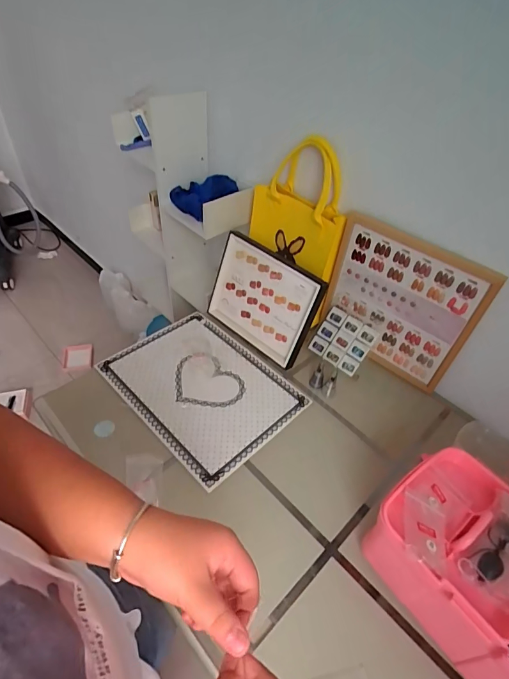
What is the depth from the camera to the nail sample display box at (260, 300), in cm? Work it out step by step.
Opposite edges: (217, 274), (310, 329)
Physical size across the line of sight ≈ 25.6 cm
Size in the image = √((310 - 217)² + (329 - 274)²) = 108 px
Focal length ≈ 380 px
Depth = focal length × physical size / size in the image = 380 × 25.6 / 108 = 90.1 cm
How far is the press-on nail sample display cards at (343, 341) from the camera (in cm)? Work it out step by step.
Opposite edges: (320, 324), (367, 354)
Physical size across the line of sight ≈ 13.3 cm
Size in the image = √((367 - 320)² + (354 - 324)²) = 56 px
Depth = focal length × physical size / size in the image = 380 × 13.3 / 56 = 90.2 cm
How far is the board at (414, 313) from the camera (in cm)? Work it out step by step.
Opposite edges: (346, 218), (502, 288)
Physical size across the line of sight ≈ 37.5 cm
Size in the image = √((502 - 346)² + (288 - 218)²) = 171 px
Depth = focal length × physical size / size in the image = 380 × 37.5 / 171 = 83.3 cm
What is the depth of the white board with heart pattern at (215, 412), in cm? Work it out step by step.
Opposite edges: (152, 334), (258, 451)
Physical size across the line of sight ≈ 34.8 cm
Size in the image = √((258 - 152)² + (451 - 334)²) = 158 px
Depth = focal length × physical size / size in the image = 380 × 34.8 / 158 = 83.7 cm
